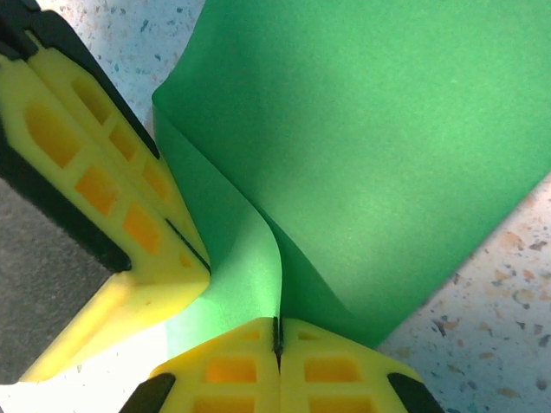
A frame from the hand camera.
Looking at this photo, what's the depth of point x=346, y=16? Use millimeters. 81 millimeters
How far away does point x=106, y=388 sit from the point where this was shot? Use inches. 5.0 inches
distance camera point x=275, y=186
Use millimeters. 92 millimeters
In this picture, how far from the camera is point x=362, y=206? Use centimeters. 8.2 centimeters
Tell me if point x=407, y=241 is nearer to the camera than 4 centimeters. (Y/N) N
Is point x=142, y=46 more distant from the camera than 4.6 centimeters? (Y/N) Y
